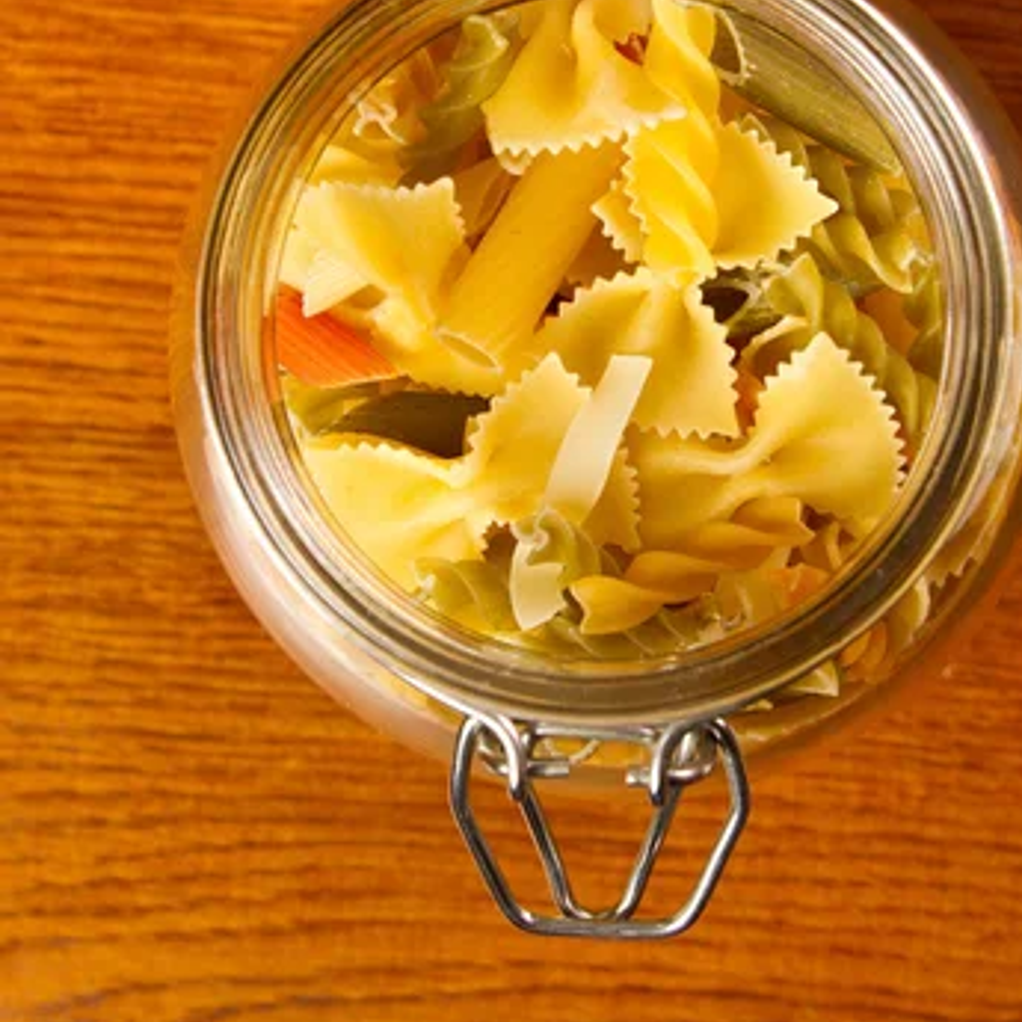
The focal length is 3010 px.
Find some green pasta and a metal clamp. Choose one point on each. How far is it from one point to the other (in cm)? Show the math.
Green pasta: pixel (851, 333), depth ≈ 40.3 cm
Metal clamp: pixel (653, 777), depth ≈ 37.8 cm
Gap in the image plane ≈ 6.1 cm
Depth gap = 40.3 - 37.8 = 2.5 cm
Distance = √(gap in the image plane² + depth gap²) = √(6.1² + 2.5²) = 6.6 cm
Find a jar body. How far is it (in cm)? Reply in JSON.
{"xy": [940, 496], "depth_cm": 37.8}
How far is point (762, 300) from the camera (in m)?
0.407
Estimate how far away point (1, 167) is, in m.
0.467
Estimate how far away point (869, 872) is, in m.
0.449
